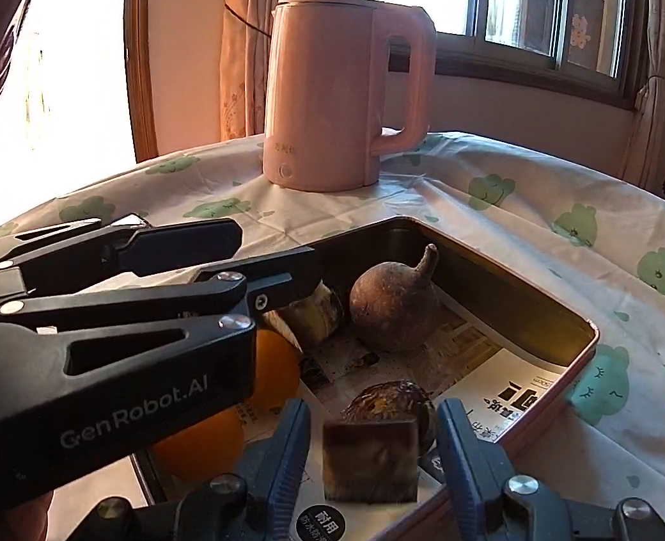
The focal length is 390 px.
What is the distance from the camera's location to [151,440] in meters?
0.064

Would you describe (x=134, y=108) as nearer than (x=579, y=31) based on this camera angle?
Yes

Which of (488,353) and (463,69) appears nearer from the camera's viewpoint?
(488,353)

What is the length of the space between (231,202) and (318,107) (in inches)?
5.12

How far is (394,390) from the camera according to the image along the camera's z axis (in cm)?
15.1

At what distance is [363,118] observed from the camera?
1.268 ft

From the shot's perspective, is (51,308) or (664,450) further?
(664,450)

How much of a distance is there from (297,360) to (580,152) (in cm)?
195.2

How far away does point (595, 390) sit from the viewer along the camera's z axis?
0.174m

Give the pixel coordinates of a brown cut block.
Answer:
(371, 463)

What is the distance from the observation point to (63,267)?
11.6 centimetres

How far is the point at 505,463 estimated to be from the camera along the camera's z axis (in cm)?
7.7

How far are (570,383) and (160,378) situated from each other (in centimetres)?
15.7

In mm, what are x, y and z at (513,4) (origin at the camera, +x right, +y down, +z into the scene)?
(694, -1118, 1211)

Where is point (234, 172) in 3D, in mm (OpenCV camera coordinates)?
(-119, -119, 454)

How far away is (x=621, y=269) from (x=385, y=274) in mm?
225

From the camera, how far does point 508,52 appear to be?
1.261 metres

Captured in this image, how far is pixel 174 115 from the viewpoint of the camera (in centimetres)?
94.7
